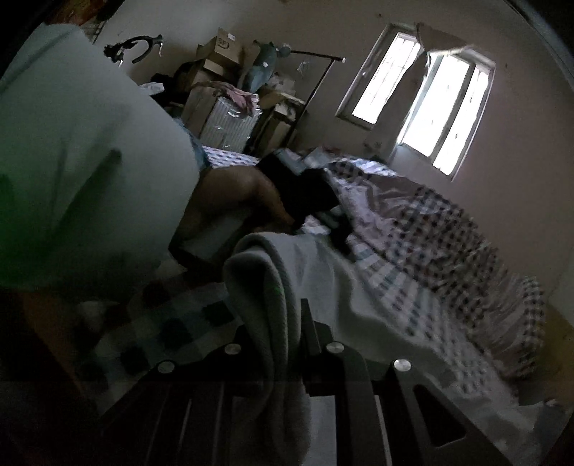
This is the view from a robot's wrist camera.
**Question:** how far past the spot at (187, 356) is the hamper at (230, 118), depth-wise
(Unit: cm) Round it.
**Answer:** 96

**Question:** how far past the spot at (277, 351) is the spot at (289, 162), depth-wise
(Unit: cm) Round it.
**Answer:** 9

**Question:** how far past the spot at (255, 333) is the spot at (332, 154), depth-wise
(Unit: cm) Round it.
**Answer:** 104

